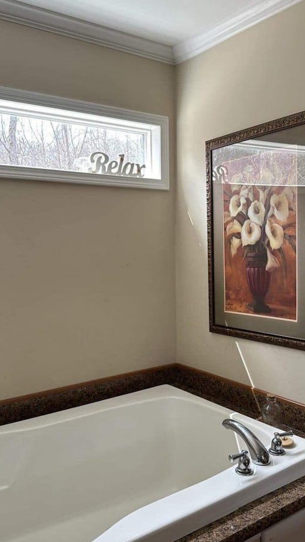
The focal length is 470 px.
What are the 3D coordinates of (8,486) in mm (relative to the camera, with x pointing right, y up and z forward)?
(-628, -938, 2060)

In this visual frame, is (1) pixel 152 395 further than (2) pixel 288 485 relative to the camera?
Yes

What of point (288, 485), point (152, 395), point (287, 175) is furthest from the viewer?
point (152, 395)

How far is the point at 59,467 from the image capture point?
2195 mm

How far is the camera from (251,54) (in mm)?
2363

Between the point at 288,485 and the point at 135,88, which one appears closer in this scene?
the point at 288,485

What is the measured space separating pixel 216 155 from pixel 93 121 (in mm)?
695

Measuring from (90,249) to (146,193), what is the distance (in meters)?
0.50

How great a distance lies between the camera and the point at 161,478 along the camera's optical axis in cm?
242

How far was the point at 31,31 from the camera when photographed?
2353mm

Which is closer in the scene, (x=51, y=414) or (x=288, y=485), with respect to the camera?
(x=288, y=485)

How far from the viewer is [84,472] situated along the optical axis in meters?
2.24

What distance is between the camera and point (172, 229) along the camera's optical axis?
2.92 m

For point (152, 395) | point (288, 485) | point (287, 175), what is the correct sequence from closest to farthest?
point (288, 485), point (287, 175), point (152, 395)

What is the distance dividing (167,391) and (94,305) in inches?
25.1

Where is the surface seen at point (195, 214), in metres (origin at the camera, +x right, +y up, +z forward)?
(0.25, 0.33, 2.76)

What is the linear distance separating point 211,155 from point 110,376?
4.44 feet

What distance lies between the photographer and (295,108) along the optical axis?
2151mm

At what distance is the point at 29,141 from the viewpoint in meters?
2.42

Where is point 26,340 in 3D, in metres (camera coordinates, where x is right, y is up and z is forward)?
(-0.63, -0.35, 2.38)

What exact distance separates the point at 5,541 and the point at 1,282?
1.13m

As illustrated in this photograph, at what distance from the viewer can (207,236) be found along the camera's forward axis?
2659 millimetres

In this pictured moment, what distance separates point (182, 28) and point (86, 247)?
1269 millimetres
